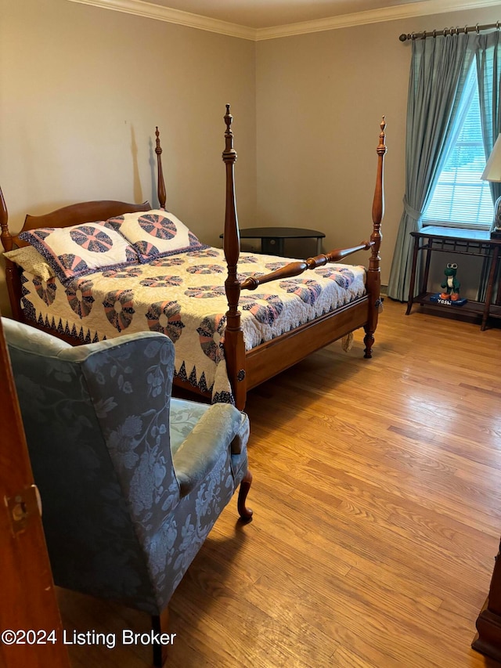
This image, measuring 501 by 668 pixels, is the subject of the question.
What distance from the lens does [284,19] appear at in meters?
4.49

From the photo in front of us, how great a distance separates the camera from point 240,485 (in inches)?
74.5

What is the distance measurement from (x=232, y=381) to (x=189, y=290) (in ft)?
2.28

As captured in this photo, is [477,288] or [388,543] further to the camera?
[477,288]

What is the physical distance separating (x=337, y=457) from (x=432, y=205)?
3025mm

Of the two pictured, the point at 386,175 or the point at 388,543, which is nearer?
the point at 388,543

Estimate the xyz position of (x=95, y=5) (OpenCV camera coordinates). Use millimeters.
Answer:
(-1144, -2415, 3600)

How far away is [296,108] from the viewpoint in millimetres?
4945

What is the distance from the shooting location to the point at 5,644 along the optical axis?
721mm

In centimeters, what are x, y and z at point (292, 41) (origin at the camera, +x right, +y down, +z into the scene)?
(41, -285, 477)

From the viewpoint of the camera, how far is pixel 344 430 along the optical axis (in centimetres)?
260

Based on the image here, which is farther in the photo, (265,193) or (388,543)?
(265,193)

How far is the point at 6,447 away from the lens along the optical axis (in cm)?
68

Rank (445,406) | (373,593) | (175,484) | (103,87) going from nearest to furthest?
(175,484), (373,593), (445,406), (103,87)

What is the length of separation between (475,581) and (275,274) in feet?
5.15

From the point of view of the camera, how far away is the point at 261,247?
496 centimetres

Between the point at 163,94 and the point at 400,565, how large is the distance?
4.03m

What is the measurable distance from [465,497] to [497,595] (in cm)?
74

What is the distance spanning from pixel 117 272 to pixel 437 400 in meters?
2.16

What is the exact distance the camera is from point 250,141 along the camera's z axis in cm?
527

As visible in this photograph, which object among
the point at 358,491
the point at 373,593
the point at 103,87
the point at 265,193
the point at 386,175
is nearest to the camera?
the point at 373,593

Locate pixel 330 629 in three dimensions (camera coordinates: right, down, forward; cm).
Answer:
(25, 91, 151)

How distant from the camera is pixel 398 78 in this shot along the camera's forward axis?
4.26 meters
